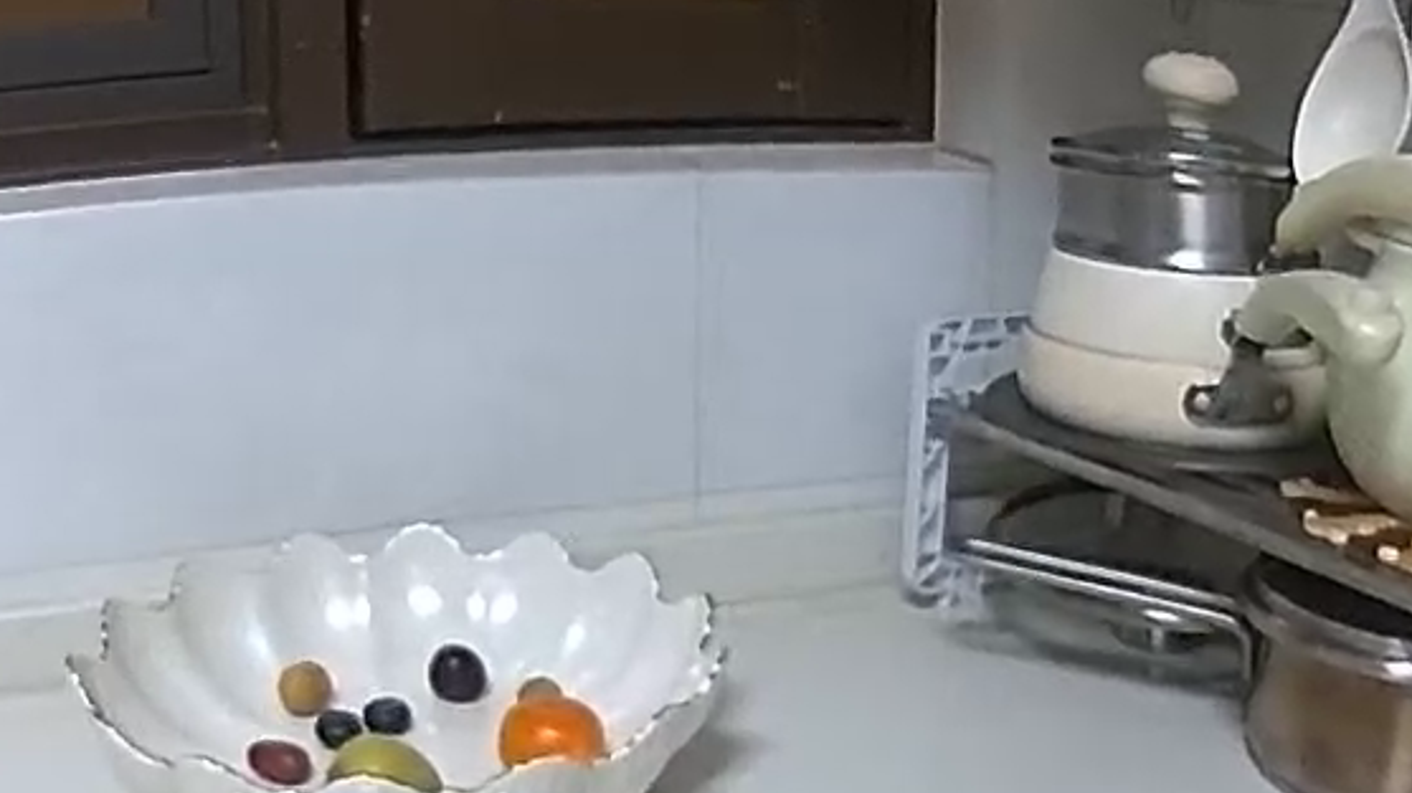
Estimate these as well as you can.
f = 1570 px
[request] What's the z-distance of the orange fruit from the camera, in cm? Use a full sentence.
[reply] As far as I can tell, the orange fruit is 66.4 centimetres from the camera.
